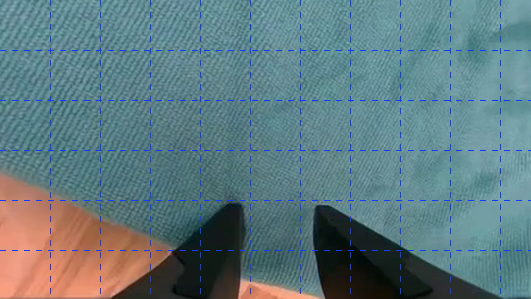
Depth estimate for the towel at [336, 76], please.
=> 12.0 centimetres.
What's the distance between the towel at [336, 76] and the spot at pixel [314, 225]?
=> 4.7 centimetres.
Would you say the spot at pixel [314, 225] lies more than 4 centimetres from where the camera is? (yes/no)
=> Yes.
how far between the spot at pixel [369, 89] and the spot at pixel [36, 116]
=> 9.7 centimetres.
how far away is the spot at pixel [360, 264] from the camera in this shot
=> 7.4 centimetres.
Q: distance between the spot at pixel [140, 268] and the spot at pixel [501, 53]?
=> 15.1 centimetres.
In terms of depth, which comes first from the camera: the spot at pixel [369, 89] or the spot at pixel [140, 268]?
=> The spot at pixel [140, 268].
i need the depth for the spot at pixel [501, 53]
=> 15.0 centimetres.
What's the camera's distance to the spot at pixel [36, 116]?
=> 8.8 centimetres.
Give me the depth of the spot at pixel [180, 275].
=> 6.4 centimetres.
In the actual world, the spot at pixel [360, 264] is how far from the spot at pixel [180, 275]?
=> 3.4 centimetres.
